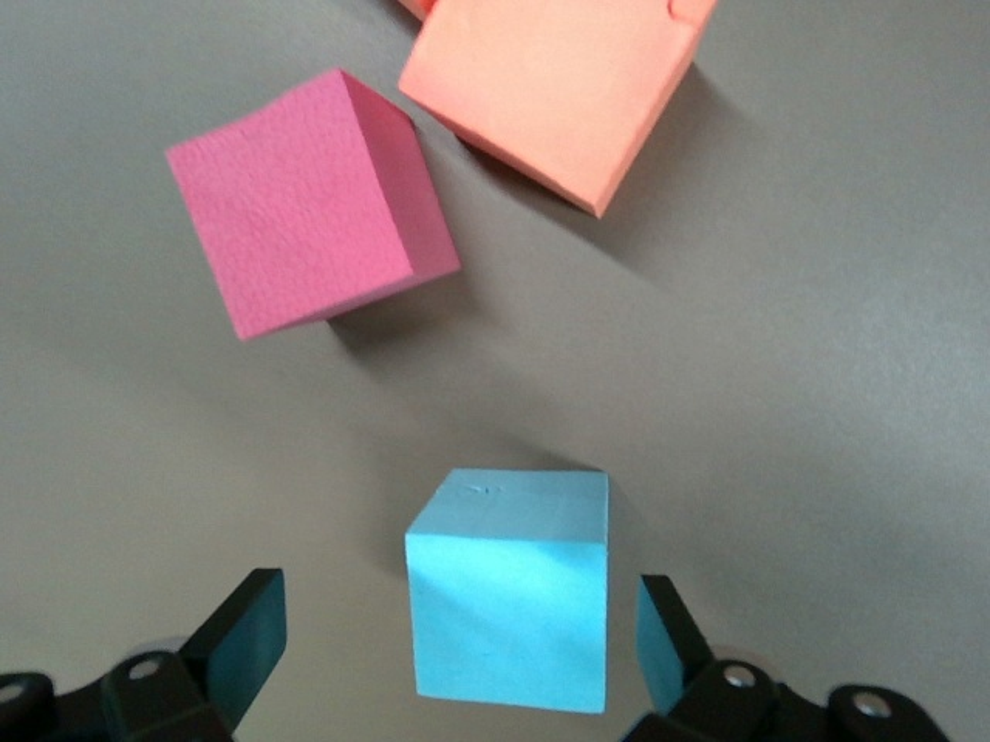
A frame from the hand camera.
1. what's the in-plane offset to the pinkish-red block at 311,197 from the tool tip's line
In inches, please. Answer in JSON. Use signs: + is right and up.
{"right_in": -1.7, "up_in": 4.4}
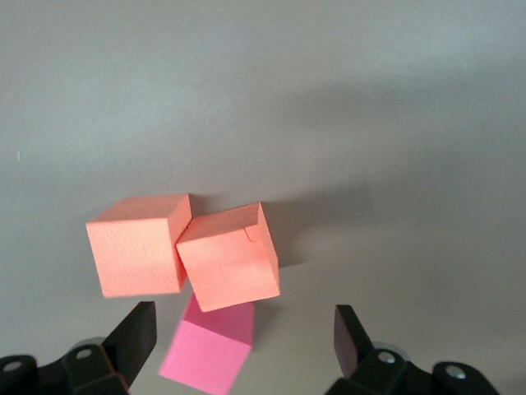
2. what's the in-plane offset to the orange block at 134,236 from the tool tip's line
In inches, please. Answer in JSON. Positive means right and up.
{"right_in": -3.3, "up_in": 1.2}
